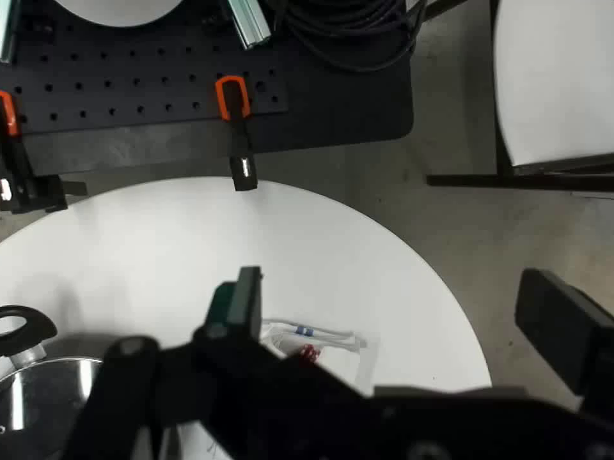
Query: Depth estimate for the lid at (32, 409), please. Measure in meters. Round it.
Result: 0.60 m
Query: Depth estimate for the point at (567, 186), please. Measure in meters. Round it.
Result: 0.98 m
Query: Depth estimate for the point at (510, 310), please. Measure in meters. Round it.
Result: 1.58 m
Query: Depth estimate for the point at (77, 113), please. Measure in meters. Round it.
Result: 0.43 m
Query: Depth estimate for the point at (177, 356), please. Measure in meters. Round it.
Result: 0.11 m
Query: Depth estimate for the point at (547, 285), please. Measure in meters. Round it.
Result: 0.15 m
